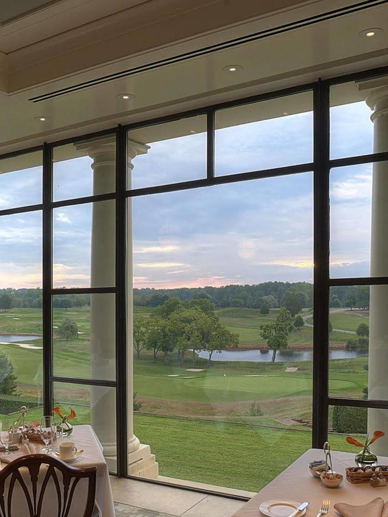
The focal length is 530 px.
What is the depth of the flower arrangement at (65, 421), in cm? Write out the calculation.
Endpoints: (61, 407), (61, 435)
True size ≈ 17.3 cm
Size in the image = 435 - 407 = 28 px
Distance from the camera = focal length * true size / size in the image = 530 * 17.3 / 28 = 327.5 cm
